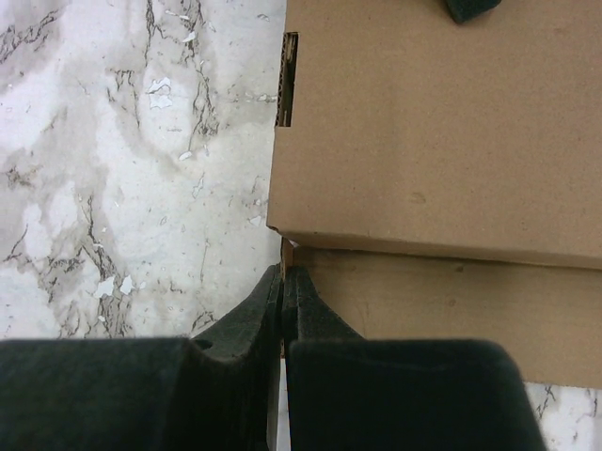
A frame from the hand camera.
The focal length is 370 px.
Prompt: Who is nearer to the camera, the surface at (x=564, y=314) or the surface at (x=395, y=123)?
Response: the surface at (x=395, y=123)

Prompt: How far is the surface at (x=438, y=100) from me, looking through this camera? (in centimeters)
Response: about 10.9 cm

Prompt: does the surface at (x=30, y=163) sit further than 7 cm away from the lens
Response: yes

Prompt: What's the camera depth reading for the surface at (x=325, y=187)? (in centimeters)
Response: about 11.1 cm

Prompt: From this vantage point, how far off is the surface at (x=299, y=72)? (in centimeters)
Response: about 11.4 cm

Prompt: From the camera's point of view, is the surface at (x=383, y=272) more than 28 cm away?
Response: no

